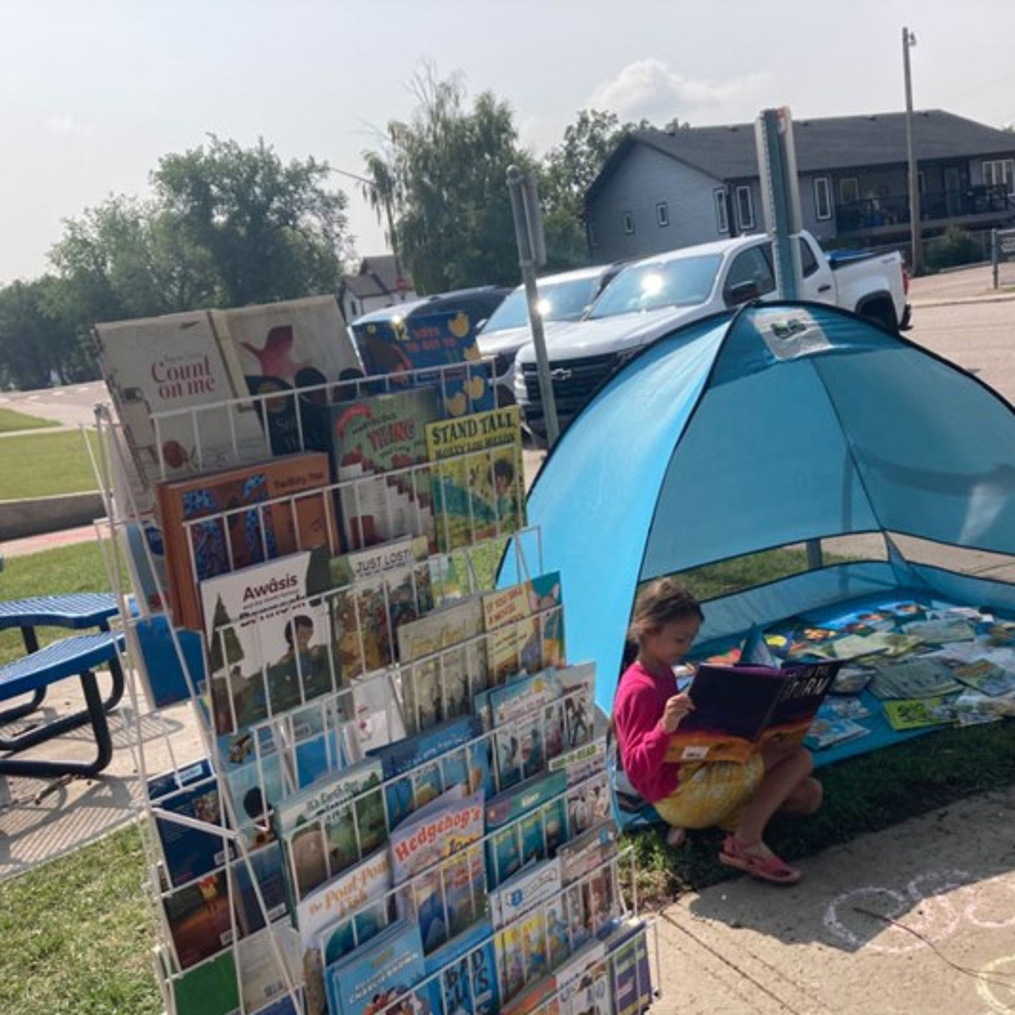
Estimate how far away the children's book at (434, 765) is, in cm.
263.7
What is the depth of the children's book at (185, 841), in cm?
273.4
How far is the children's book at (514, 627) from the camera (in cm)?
284.8
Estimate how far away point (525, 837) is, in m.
2.87
